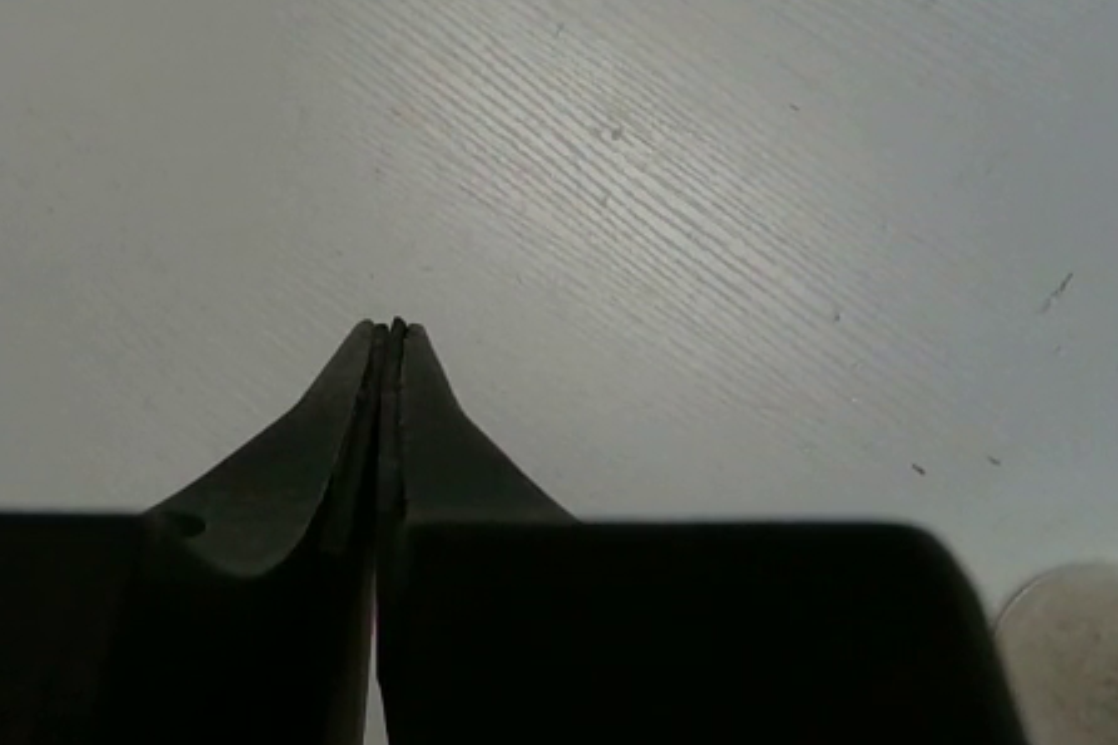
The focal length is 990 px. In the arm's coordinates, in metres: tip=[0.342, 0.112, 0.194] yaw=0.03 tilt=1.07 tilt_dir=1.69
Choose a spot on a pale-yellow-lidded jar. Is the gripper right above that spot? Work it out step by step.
Pale-yellow-lidded jar: pixel (1114, 671)
Going straight down, the gripper lands at: (496, 383)
Error right in the image ≈ 0.173 m
Error up in the image ≈ -0.079 m
Image right, in the arm's axes = (cos(yaw), sin(yaw)) = (cos(0.03), sin(0.03)) = (1.000, 0.030)
Image up, in the arm's axes = (-sin(yaw), cos(yaw)) = (-0.030, 1.000)
Move = error right × image right + error up × image up = 0.173 × (1.000, 0.030) + (-0.079) × (-0.030, 1.000) = (0.175, -0.074) m
Target = tip + move = (0.342, 0.112) + (0.175, -0.074) = (0.517, 0.038) m
Distance to move = √(0.175² + (-0.074)²) = 0.190 m
Lined up (within 0.02 m)? 0.190 ≥ 0.02, so no
